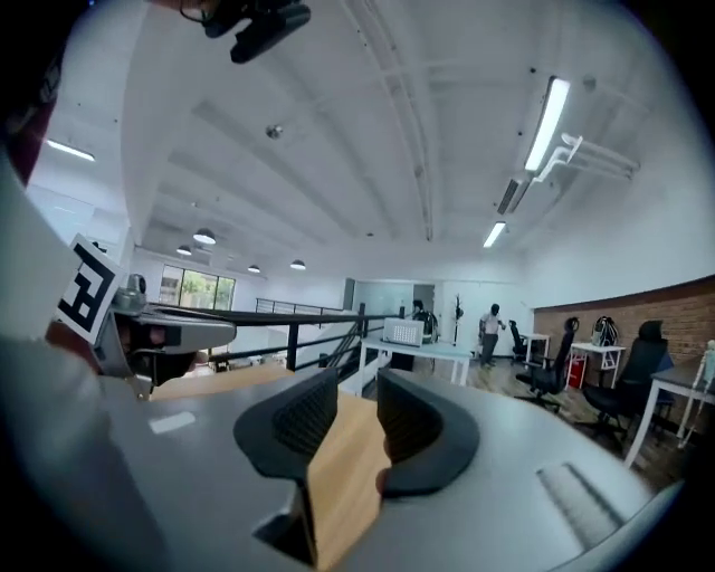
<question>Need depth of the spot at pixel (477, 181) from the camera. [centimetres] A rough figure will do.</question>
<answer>211 cm</answer>
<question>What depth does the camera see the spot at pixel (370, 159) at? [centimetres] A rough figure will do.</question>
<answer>221 cm</answer>
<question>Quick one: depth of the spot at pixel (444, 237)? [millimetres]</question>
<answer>4237 mm</answer>
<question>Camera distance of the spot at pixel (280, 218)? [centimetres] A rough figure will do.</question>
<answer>398 cm</answer>
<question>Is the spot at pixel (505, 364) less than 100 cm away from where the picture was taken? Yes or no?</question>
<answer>no</answer>
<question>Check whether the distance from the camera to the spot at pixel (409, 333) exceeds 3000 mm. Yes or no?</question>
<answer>no</answer>
